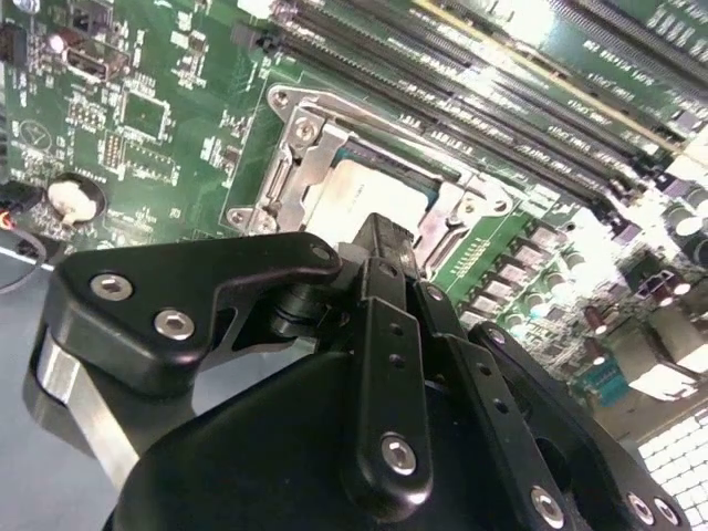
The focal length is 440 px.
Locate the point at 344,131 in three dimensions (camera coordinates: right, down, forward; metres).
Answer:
(-0.003, -0.048, 0.160)

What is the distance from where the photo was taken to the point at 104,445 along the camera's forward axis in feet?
0.229

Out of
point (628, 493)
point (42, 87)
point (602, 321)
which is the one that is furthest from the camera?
point (602, 321)

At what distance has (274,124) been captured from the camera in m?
0.166

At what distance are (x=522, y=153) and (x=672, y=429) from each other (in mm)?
146

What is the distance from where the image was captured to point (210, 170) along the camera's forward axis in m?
0.179

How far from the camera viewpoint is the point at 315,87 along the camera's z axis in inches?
6.15

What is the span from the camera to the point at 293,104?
15.9 cm

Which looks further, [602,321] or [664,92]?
[602,321]

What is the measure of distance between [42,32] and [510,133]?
17.0 centimetres

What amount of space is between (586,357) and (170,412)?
0.220m

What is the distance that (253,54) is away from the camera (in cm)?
15.1

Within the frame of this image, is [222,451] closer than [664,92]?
Yes

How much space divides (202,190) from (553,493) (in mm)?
165

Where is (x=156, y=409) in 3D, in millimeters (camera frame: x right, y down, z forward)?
(-32, 24, 71)

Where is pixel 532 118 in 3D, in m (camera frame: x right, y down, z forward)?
(0.065, -0.051, 0.156)

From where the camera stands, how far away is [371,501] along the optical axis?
0.061 meters

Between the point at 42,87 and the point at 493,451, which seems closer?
the point at 493,451

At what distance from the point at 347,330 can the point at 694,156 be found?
0.150m

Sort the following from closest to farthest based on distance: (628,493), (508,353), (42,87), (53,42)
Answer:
(628,493), (508,353), (53,42), (42,87)

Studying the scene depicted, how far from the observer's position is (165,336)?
0.232 ft

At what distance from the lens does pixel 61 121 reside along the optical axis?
0.562 ft

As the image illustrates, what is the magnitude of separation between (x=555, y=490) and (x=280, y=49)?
14.2cm
